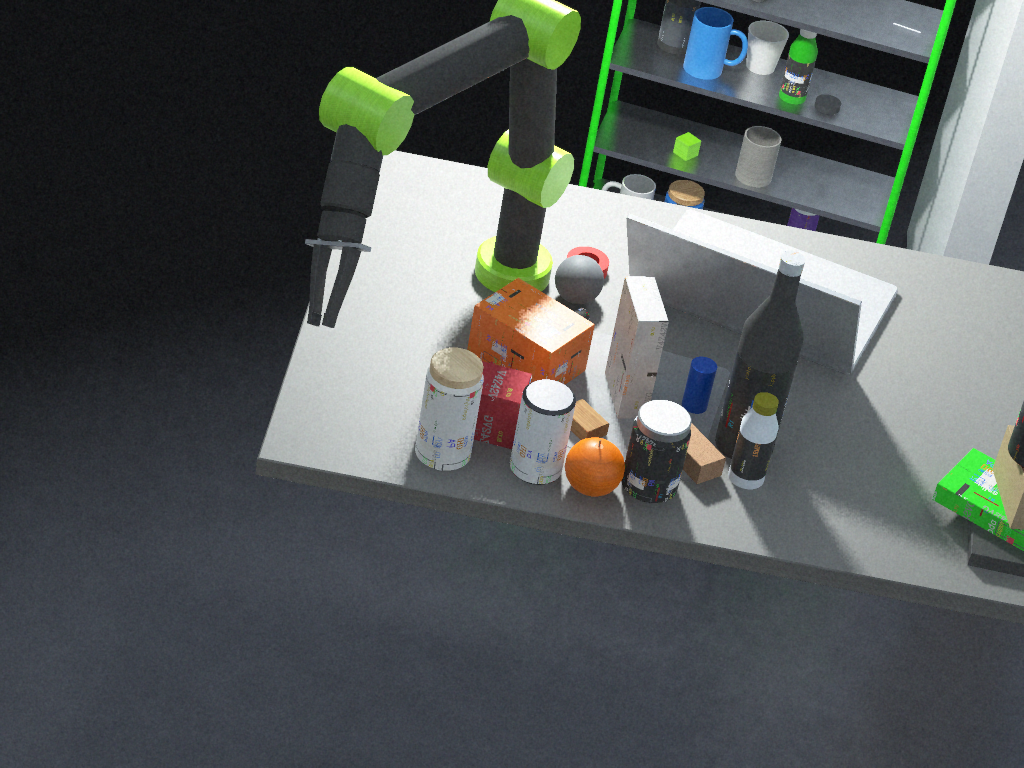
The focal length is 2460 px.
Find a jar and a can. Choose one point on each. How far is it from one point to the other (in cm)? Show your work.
Jar: at (657, 451), depth ~ 299.2 cm
Can: at (542, 432), depth ~ 299.2 cm
Difference across the image ~ 14.2 cm
Depth difference = 299.2 - 299.2 = 0.0 cm
Distance = sqrt(difference across the image**2 + depth difference**2) = sqrt(14.2**2 + 0.0**2) = 14.2 cm
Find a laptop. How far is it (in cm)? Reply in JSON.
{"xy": [747, 283], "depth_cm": 320.4}
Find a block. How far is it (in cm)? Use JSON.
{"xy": [588, 422], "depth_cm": 312.4}
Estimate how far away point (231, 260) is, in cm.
451.7
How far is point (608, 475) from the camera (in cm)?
300.8
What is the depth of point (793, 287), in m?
2.988
